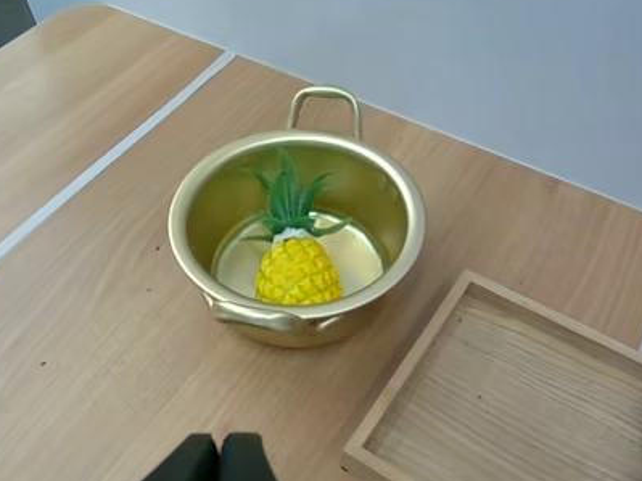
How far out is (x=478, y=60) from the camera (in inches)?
19.56

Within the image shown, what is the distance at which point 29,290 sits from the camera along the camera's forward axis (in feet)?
1.485

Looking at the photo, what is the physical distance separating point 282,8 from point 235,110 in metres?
0.098

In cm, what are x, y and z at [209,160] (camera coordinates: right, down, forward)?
(-7.8, -5.6, 43.8)

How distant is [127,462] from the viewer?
1.204 feet

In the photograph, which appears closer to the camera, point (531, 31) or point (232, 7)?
point (531, 31)

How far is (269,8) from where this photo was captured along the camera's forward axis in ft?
1.902

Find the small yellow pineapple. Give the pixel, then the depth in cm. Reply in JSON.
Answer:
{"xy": [296, 269], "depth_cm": 39.3}

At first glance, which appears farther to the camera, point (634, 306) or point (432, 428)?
point (634, 306)

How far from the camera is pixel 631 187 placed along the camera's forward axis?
19.49 inches

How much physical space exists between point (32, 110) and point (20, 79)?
0.056 m

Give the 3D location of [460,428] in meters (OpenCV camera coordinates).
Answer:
(0.085, 0.115, 0.374)

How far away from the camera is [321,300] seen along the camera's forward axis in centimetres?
38.7

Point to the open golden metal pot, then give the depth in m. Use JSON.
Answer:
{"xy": [258, 320], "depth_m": 0.328}

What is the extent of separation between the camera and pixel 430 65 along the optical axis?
1.721ft

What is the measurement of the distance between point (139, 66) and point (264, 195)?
0.256 metres

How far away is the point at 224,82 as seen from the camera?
2.011 ft

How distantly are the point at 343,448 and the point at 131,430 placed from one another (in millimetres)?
134

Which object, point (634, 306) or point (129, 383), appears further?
point (634, 306)
